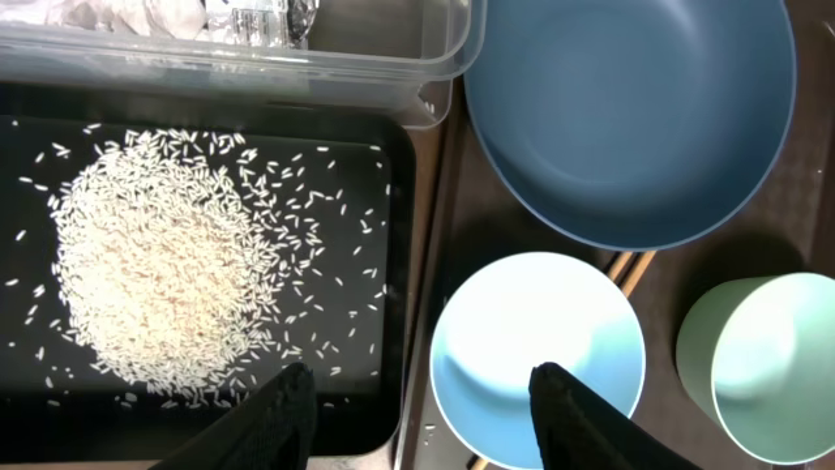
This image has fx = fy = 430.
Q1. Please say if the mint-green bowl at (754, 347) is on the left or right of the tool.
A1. Right.

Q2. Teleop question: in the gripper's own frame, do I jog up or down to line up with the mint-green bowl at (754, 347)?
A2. Down.

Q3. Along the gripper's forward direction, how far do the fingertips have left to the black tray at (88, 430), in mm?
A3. 94 millimeters.

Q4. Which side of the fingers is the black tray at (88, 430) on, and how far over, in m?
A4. Left by 0.189 meters.

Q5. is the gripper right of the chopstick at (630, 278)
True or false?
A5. False.

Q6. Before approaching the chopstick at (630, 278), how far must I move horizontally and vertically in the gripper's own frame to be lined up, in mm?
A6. Right by 144 millimeters; down by 81 millimeters.

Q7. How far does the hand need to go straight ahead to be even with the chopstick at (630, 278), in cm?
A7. 17.6 centimeters.

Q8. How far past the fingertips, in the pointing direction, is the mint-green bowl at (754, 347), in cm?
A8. 16.9 centimeters.

